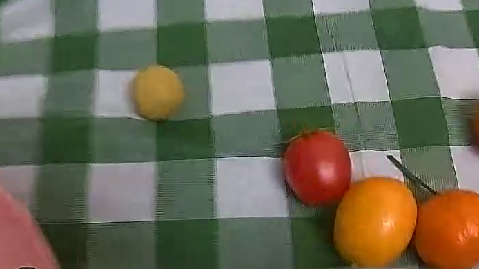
Q1. If the arms must not cross, with one working from the image's left and the other from its right, which object goes to the right arm, the red tomato seen at x=317, y=167 or the stemmed orange seen at x=455, y=230?
A1. the stemmed orange

Q2. Where should a robot be, right or left of the small yellow fruit seen at x=157, y=92, to push it away from the side edge of the picture it's nearest?
A2. left

Q3. In a mirrored, selfie-style preview of this shot, which way from the small yellow fruit seen at x=157, y=92 is the yellow-orange citrus: right or left?
A3. left

Q4. If the photo is rotated 180 degrees, on which side of the stemmed orange seen at x=455, y=230 does the red tomato seen at x=317, y=167 appear, right or left?
A4. right

Q5. Which side of centre would the yellow-orange citrus appear on in a copy of this photo wrongly mirrored left-to-right once, right or left?
A5. left

